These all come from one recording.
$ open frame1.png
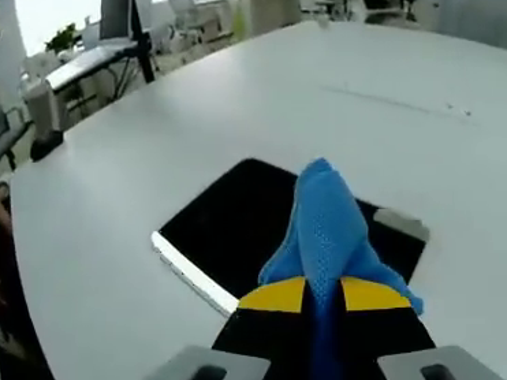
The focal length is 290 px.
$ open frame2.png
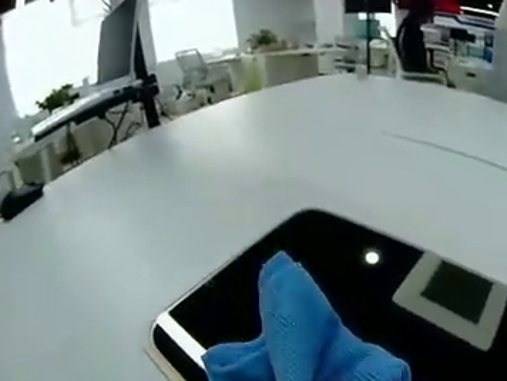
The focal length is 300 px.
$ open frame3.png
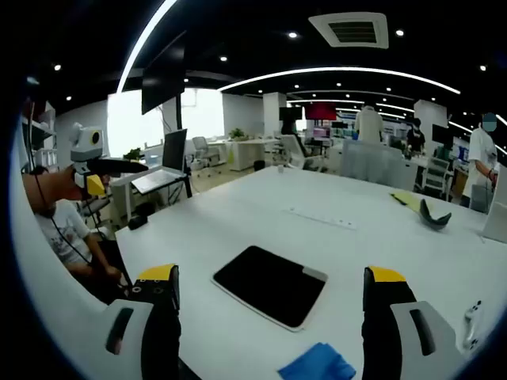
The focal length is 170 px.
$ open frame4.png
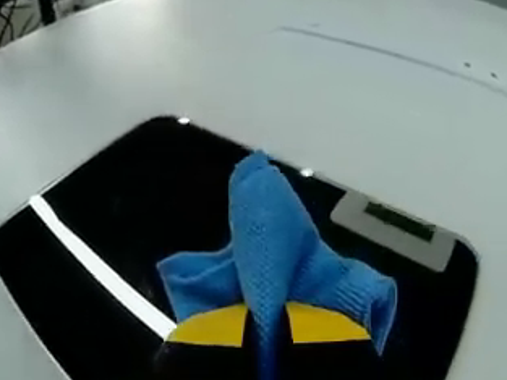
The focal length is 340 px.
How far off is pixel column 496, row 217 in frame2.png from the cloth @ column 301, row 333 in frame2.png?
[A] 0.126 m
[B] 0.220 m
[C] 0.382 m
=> [B] 0.220 m
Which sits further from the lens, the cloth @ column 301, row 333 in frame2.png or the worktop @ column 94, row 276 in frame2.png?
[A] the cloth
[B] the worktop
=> [B] the worktop
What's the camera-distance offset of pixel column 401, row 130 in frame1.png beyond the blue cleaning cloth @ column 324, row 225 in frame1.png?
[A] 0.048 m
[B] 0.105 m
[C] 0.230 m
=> [C] 0.230 m
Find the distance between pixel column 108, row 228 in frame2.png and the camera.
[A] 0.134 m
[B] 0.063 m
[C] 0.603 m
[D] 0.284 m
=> [D] 0.284 m
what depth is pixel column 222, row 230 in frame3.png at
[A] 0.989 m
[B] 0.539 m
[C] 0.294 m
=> [B] 0.539 m
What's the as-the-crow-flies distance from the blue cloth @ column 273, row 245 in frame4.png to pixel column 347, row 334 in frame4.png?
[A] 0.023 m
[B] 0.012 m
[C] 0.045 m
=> [C] 0.045 m
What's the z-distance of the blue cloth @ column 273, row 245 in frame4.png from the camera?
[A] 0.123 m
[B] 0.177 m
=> [A] 0.123 m
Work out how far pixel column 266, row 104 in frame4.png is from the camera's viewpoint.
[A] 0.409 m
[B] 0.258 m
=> [B] 0.258 m
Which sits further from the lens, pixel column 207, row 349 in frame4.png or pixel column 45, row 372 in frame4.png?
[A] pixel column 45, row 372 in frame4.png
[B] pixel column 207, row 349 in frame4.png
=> [A] pixel column 45, row 372 in frame4.png
